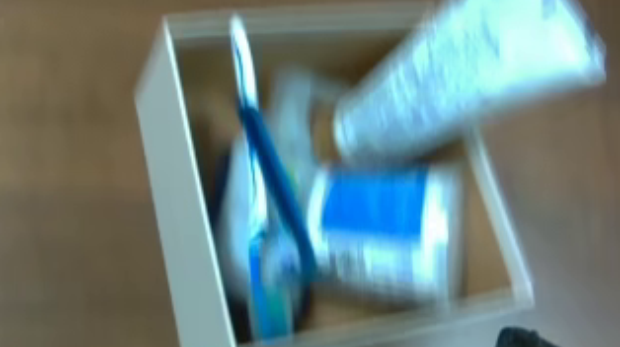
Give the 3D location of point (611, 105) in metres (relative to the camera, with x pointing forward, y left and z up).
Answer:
(0.625, -0.262, 0.062)

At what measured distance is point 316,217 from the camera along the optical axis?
394mm

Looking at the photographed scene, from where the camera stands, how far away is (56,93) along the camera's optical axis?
1.385 feet

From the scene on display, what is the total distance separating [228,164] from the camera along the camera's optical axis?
40.5 centimetres

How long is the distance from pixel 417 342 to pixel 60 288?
0.25m

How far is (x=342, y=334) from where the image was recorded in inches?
17.29

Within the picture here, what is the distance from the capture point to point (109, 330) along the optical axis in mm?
391

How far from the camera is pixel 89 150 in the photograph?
419 millimetres

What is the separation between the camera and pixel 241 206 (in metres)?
0.39

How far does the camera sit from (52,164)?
1.332ft

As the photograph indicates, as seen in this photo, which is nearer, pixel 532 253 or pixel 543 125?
pixel 532 253

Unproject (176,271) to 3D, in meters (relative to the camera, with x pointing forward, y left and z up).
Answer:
(0.394, 0.083, -0.061)

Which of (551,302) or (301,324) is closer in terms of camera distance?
(301,324)

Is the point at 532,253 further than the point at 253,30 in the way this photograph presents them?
Yes

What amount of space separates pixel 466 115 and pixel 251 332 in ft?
0.56

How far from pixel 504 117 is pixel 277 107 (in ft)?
0.73

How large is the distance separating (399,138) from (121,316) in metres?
0.21

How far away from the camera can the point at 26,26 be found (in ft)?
1.40

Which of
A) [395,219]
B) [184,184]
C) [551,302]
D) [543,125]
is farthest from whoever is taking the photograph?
[543,125]

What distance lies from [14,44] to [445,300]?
32.6 cm

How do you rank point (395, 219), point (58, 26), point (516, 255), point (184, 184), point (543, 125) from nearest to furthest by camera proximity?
point (184, 184)
point (395, 219)
point (516, 255)
point (58, 26)
point (543, 125)

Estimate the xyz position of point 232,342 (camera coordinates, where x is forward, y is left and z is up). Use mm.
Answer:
(319, 39, -83)

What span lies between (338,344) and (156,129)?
0.19 m
